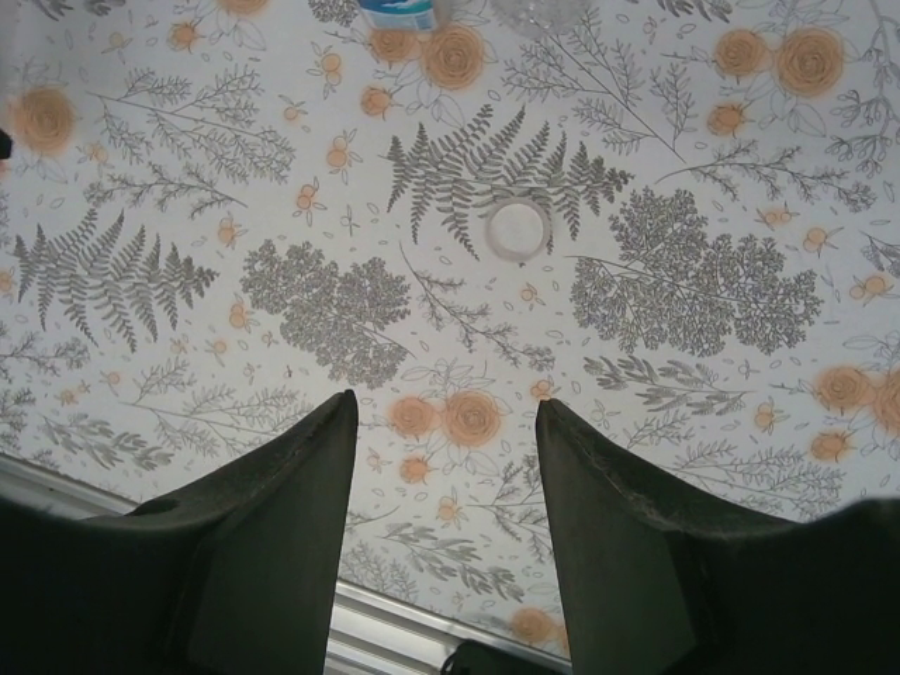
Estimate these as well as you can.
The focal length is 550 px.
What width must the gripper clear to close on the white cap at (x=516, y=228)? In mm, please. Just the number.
40
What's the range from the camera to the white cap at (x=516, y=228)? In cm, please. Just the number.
36.1
